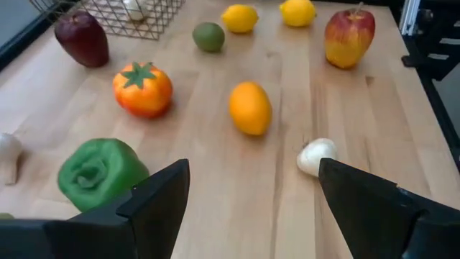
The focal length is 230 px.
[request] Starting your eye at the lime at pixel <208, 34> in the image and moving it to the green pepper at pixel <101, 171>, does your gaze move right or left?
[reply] left
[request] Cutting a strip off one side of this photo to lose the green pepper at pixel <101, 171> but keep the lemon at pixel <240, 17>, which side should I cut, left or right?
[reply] left
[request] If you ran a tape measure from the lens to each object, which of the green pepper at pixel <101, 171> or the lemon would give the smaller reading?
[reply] the green pepper
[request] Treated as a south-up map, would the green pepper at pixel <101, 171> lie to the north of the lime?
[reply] yes
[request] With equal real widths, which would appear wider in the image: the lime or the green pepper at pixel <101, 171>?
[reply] the green pepper
